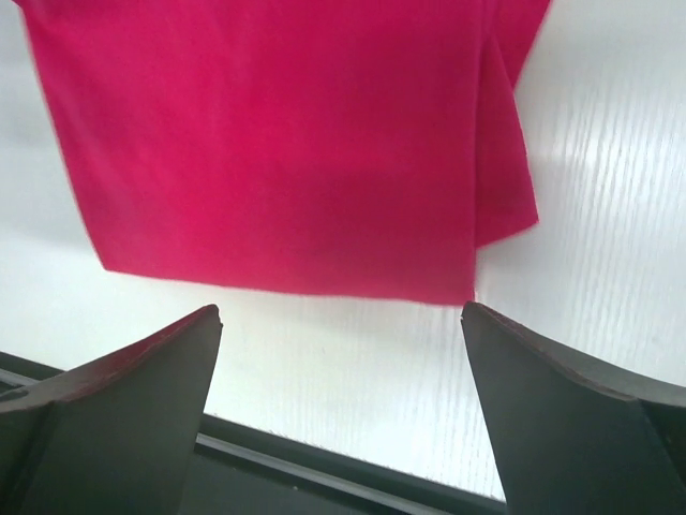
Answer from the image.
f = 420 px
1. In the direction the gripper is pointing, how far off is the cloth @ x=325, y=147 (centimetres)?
About 8.9 cm.
